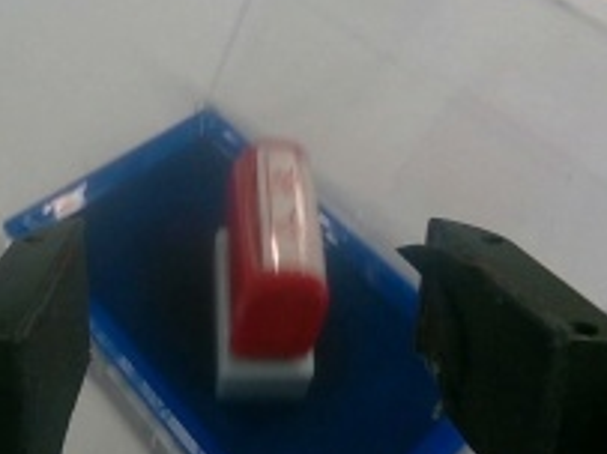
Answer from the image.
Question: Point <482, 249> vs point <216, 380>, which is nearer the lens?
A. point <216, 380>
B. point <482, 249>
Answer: B

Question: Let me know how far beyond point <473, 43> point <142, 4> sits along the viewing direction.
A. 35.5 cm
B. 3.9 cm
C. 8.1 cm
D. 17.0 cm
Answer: C

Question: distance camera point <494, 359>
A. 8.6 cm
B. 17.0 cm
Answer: A

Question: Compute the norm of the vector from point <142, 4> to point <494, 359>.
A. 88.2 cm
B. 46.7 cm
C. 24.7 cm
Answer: C

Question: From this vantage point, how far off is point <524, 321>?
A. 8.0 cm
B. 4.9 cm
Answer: A

